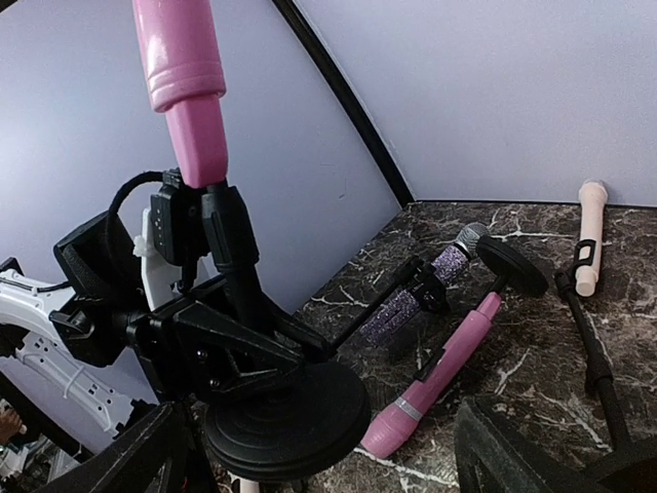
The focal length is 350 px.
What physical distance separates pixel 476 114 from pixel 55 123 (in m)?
0.798

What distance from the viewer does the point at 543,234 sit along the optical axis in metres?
0.486

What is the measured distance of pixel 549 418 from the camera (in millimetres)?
272

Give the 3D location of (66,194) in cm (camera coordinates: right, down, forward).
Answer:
(-48.3, -10.1, 54.8)

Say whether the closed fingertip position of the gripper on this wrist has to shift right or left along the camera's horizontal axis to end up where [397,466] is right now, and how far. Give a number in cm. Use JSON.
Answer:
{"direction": "right", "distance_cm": 8.6}

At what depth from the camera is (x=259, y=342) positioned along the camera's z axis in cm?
17.8

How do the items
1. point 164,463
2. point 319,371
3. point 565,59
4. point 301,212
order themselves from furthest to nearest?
point 301,212 > point 565,59 > point 319,371 > point 164,463

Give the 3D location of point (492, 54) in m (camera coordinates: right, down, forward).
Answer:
(0.279, -0.310, 0.462)

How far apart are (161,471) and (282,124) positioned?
749mm

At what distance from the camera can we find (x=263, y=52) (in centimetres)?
70.4

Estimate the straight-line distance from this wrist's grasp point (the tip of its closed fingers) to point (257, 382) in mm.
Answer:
102

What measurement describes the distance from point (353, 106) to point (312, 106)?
4.05 inches

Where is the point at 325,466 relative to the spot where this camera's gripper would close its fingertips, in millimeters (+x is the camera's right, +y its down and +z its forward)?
(3, 68, 73)

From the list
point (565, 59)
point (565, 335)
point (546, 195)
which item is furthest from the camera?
point (546, 195)

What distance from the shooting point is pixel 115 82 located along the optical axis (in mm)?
565

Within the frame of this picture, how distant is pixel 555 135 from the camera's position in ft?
1.522

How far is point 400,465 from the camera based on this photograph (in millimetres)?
329

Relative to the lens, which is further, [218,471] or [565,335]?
[218,471]

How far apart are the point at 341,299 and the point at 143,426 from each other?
2.038 feet

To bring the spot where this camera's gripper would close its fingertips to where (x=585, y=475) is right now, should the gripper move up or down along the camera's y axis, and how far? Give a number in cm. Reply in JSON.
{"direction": "down", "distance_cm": 14.9}

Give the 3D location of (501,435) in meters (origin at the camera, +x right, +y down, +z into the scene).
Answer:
(0.044, 0.046, 0.069)

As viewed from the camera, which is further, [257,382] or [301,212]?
[301,212]

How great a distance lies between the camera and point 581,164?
45.6 cm

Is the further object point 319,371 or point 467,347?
point 467,347

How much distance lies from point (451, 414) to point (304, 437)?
0.823ft

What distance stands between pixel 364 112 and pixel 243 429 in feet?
2.567

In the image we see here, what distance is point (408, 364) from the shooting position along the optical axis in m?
0.454
